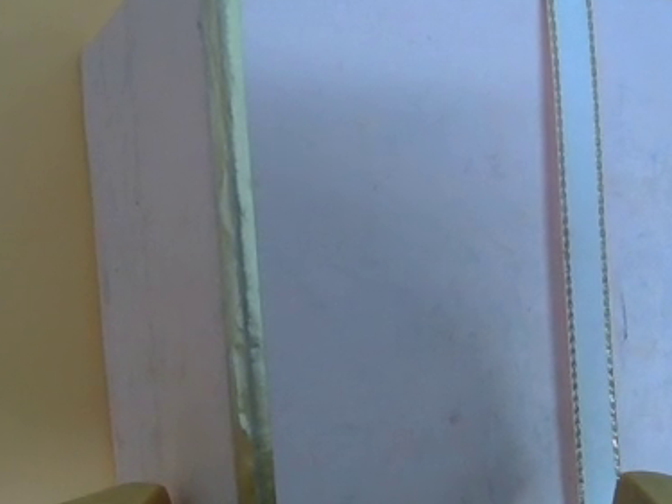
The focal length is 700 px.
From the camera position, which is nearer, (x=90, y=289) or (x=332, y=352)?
(x=332, y=352)

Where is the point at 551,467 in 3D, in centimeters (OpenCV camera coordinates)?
(3.1, 3.1, 9.8)

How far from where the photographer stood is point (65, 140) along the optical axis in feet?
0.433

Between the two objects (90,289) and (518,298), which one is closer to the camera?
(518,298)

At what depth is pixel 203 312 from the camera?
0.265ft

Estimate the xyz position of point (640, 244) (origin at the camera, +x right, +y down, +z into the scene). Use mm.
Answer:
(49, -1, 110)

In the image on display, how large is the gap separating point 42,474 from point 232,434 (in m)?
0.070

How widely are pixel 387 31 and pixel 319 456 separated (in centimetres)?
5.1

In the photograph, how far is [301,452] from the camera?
0.078 meters

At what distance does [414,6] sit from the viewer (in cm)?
8.7

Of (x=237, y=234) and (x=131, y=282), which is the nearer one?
(x=237, y=234)

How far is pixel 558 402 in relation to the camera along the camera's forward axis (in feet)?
0.323

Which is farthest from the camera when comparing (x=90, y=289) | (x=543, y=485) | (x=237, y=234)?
(x=90, y=289)

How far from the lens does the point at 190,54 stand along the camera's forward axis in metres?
0.078

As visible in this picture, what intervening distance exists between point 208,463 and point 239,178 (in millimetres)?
33

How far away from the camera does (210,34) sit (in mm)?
75

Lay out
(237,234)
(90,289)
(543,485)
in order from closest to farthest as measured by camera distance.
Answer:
1. (237,234)
2. (543,485)
3. (90,289)

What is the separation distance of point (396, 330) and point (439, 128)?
0.026 meters

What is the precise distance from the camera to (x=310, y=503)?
0.258ft

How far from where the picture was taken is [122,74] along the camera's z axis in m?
0.106

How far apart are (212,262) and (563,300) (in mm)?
52

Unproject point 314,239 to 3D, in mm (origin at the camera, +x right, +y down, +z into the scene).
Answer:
(-2, -1, 80)
